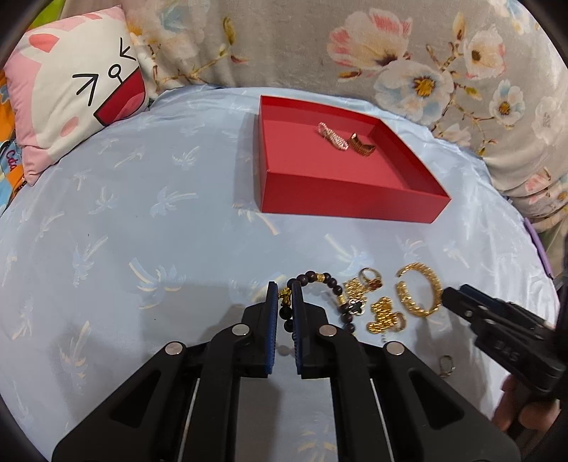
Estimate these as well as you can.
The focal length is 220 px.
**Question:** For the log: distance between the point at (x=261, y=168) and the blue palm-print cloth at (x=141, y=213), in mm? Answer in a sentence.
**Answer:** The straight-line distance between the point at (x=261, y=168) and the blue palm-print cloth at (x=141, y=213) is 133 millimeters.

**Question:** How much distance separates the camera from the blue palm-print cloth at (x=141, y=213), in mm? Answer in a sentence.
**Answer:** In this image, the depth of the blue palm-print cloth at (x=141, y=213) is roughly 182 millimeters.

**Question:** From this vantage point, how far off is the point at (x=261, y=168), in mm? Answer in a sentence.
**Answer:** The depth of the point at (x=261, y=168) is 227 millimeters.

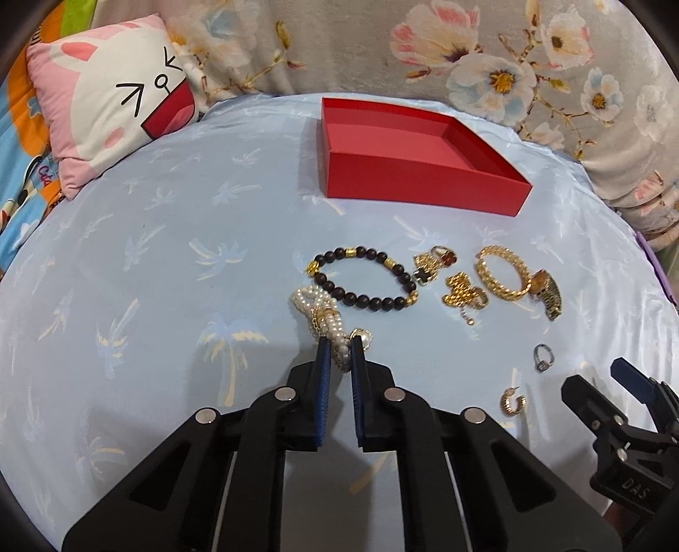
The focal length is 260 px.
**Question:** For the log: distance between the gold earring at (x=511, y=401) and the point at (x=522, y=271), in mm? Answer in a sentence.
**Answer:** The straight-line distance between the gold earring at (x=511, y=401) and the point at (x=522, y=271) is 128 millimeters.

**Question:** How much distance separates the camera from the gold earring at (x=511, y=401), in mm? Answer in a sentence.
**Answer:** In this image, the depth of the gold earring at (x=511, y=401) is roughly 125 millimeters.

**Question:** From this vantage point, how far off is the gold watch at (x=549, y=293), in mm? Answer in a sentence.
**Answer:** The depth of the gold watch at (x=549, y=293) is 177 millimeters.

